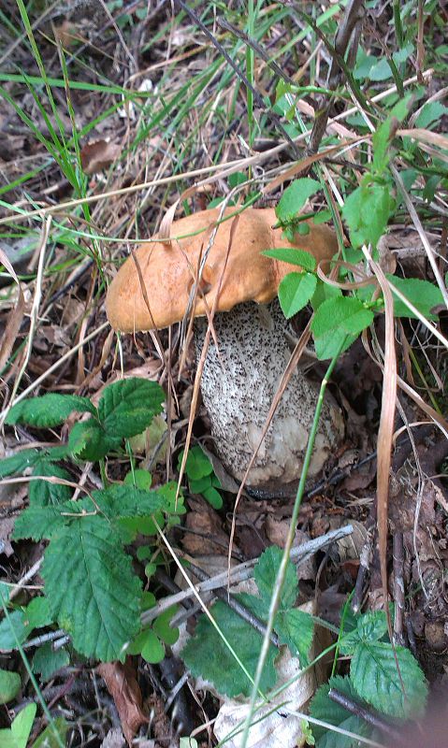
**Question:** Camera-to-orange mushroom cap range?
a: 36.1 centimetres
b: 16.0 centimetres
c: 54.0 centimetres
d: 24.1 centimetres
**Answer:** a

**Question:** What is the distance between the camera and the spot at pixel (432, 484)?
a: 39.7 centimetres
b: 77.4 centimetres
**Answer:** a

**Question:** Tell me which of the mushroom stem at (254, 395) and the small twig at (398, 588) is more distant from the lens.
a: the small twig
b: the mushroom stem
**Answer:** b

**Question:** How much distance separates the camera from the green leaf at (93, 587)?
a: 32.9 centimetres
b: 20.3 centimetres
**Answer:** a

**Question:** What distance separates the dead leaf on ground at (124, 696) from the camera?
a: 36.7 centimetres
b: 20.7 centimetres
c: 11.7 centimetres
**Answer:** a

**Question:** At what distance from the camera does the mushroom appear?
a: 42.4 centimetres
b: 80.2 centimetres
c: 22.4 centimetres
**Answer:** a

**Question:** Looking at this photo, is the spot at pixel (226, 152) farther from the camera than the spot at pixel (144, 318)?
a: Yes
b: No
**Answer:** a

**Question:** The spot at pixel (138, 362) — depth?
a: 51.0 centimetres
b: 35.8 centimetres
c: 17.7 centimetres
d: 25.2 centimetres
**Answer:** a

